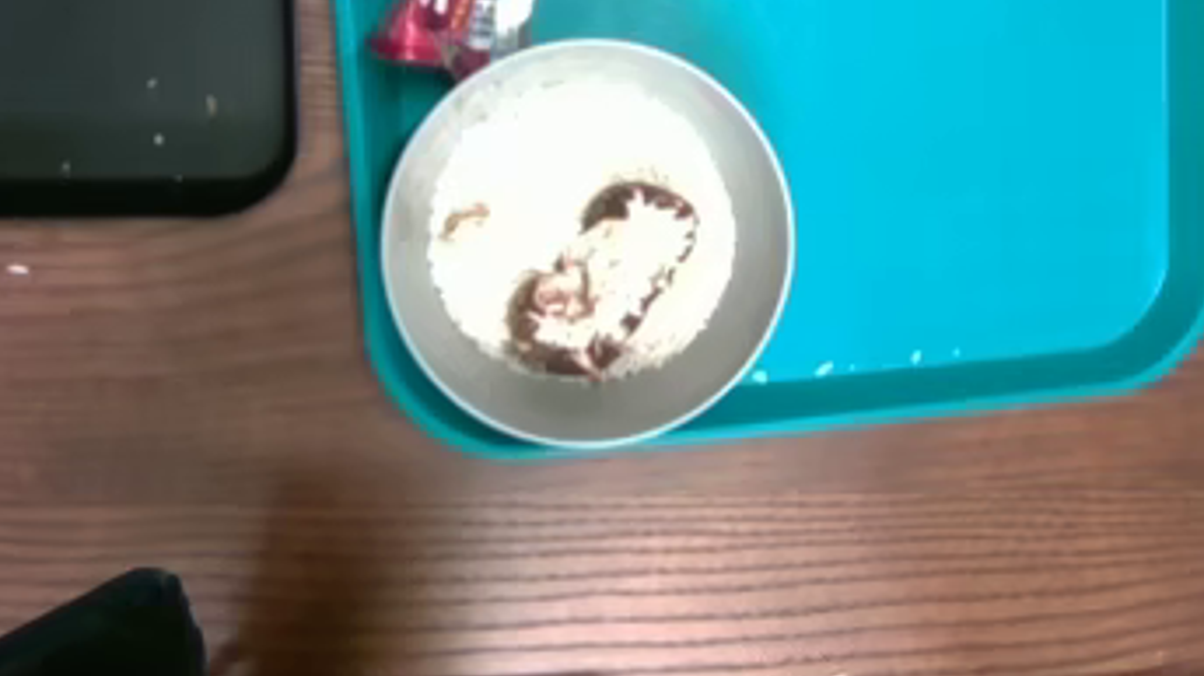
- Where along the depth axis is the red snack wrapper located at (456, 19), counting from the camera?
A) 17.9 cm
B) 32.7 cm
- B)
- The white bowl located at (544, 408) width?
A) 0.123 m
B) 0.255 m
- A)
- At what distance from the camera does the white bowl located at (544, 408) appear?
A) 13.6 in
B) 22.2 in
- A)
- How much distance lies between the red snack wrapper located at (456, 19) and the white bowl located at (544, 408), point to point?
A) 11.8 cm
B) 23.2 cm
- A)
